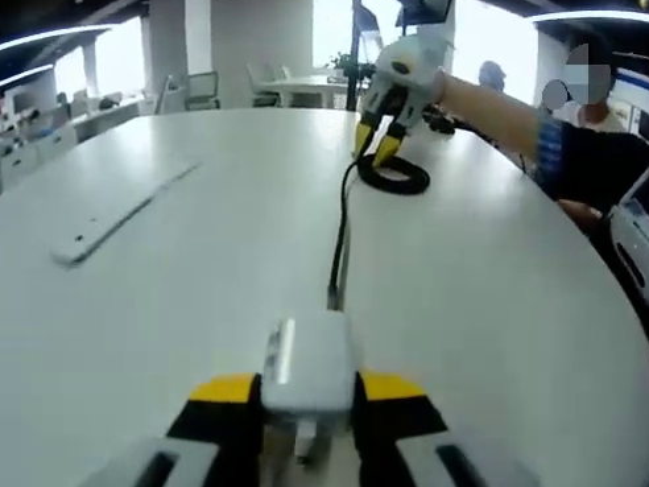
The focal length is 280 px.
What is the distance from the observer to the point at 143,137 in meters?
0.54

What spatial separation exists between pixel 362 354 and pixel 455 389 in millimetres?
57

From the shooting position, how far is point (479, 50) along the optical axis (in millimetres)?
3275

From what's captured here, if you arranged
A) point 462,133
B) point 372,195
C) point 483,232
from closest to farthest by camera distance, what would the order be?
point 483,232 < point 372,195 < point 462,133

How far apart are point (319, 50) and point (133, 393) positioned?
16.879 ft

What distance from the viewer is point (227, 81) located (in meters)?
4.39

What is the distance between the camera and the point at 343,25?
3.65m

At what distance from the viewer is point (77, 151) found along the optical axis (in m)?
0.53

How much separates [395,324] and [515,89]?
5.32m

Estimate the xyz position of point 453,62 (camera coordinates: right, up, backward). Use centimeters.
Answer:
(220.1, 297.0, -355.8)

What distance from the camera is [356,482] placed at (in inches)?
3.36

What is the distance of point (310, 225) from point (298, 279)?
6.9 centimetres

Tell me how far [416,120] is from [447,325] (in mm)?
273

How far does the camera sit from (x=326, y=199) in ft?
0.94

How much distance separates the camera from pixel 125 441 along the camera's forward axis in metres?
0.08

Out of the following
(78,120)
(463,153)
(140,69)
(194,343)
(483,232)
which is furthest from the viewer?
(140,69)

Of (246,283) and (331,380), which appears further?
(246,283)

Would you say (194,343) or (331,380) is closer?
(331,380)

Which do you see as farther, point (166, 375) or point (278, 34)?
point (278, 34)

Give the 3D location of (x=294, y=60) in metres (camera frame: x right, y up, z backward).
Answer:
(-0.456, 3.207, -4.105)

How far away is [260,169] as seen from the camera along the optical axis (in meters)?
0.35

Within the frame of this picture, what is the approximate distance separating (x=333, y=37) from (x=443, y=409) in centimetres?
513.9

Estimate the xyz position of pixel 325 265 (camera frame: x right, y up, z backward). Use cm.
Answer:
(0.1, -1.6, -20.1)
